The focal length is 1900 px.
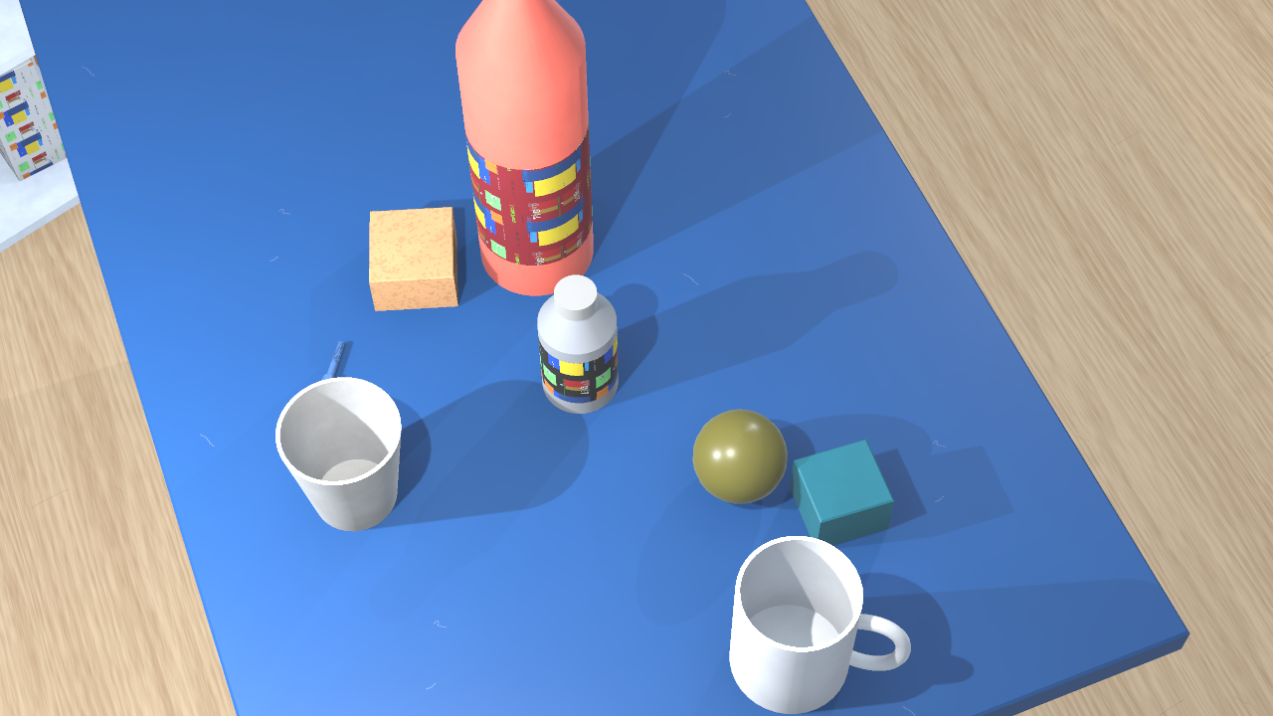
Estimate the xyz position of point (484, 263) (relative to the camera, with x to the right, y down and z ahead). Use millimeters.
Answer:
(-117, -73, 1463)

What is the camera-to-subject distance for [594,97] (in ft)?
5.133

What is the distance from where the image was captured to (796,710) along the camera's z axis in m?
1.268

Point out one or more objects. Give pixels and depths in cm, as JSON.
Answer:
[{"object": "mug", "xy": [802, 613], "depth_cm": 130.9}, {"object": "bolt", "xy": [334, 361], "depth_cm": 141.8}]

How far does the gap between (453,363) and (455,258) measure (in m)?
0.089

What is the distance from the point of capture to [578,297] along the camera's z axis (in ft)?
4.318

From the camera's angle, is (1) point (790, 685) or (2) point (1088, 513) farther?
(2) point (1088, 513)

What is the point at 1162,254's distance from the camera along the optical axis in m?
2.406

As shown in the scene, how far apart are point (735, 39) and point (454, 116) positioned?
24.6cm

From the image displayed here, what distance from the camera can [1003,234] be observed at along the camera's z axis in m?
2.424

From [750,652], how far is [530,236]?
1.181 ft

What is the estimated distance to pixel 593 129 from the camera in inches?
60.88

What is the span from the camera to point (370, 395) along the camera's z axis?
51.78 inches

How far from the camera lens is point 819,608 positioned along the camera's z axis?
1301 millimetres

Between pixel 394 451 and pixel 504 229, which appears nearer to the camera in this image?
pixel 394 451

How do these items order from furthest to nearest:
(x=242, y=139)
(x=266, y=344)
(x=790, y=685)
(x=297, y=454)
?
(x=242, y=139) → (x=266, y=344) → (x=297, y=454) → (x=790, y=685)

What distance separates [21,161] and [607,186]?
1201 mm

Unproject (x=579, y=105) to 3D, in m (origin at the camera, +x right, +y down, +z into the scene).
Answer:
(-0.039, -0.173, 1.307)
